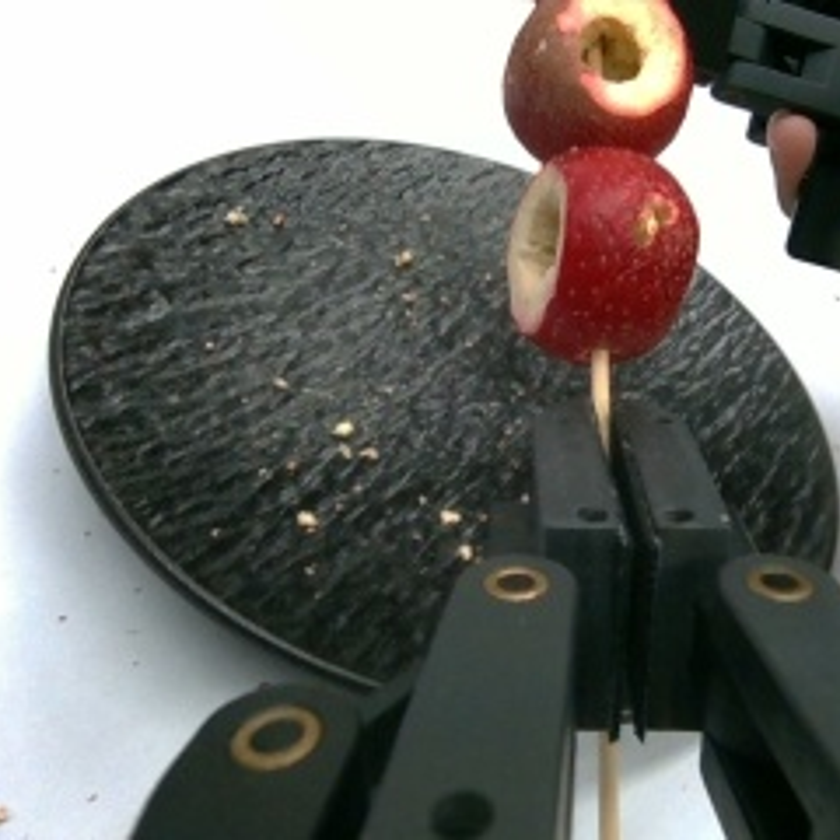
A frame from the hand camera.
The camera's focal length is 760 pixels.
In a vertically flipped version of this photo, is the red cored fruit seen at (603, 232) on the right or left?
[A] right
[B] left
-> [A]
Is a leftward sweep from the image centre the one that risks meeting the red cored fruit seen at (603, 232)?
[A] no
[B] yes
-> [A]
